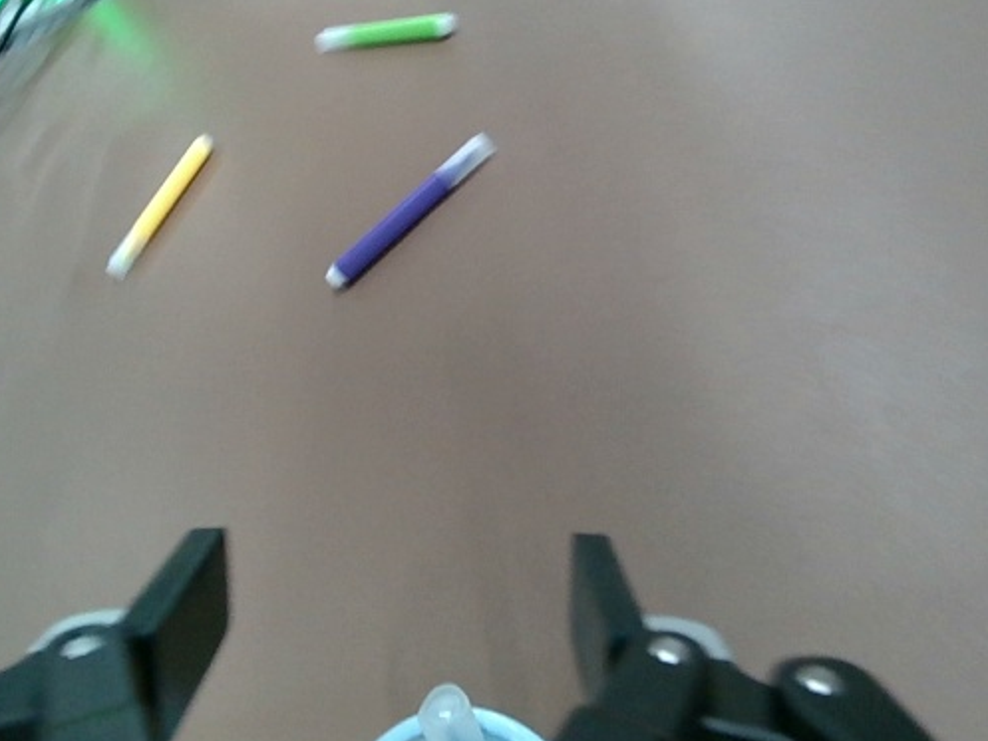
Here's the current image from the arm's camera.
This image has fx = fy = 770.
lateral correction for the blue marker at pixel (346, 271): left
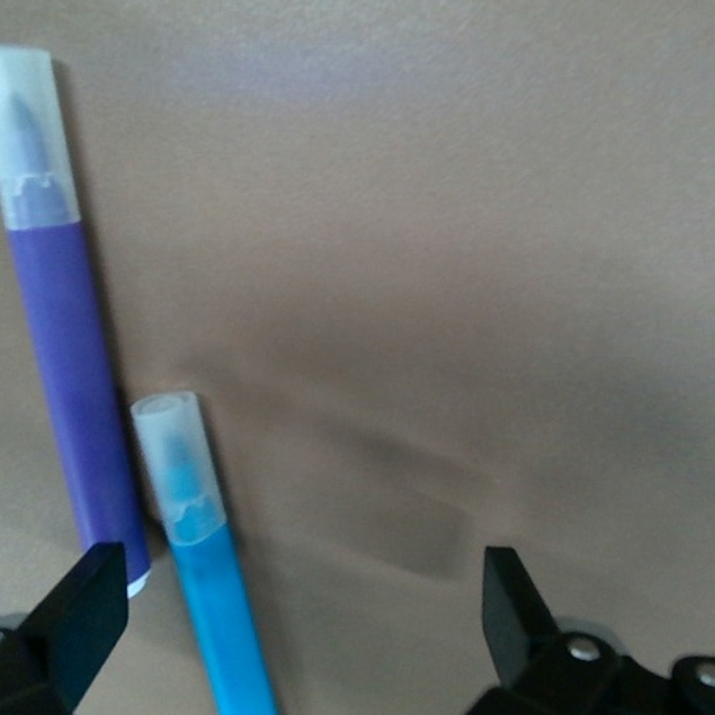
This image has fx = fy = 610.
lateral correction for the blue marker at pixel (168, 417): left
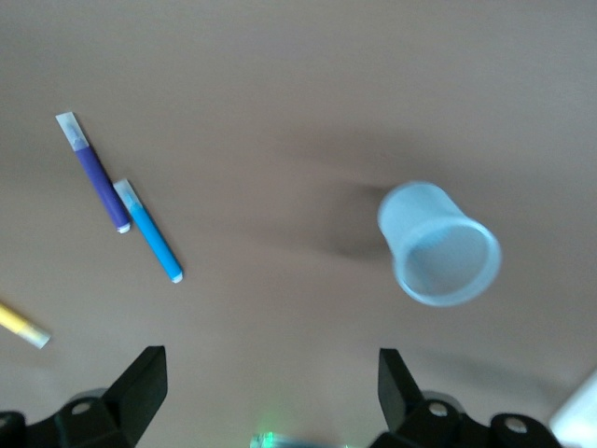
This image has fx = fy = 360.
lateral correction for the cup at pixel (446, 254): right
